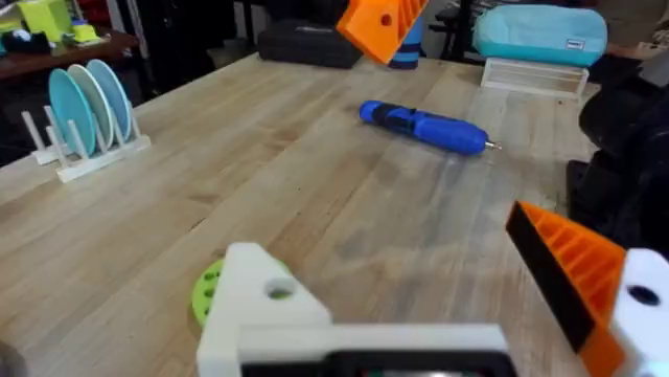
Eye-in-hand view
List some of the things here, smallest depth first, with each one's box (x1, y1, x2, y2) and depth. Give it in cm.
1. green round plastic disc: [191, 260, 290, 327]; 33.3 cm
2. small plate: [68, 64, 114, 149]; 49.1 cm
3. white plastic stand: [22, 106, 151, 182]; 49.4 cm
4. small plate: [49, 69, 95, 156]; 50.4 cm
5. small plate: [87, 60, 132, 140]; 51.0 cm
6. blue electric screwdriver: [360, 101, 501, 155]; 53.6 cm
7. teal pencil case: [474, 5, 607, 67]; 72.0 cm
8. white plastic stand: [481, 58, 589, 101]; 73.7 cm
9. blue cylindrical can: [388, 17, 422, 69]; 84.4 cm
10. black case: [258, 20, 362, 68]; 84.8 cm

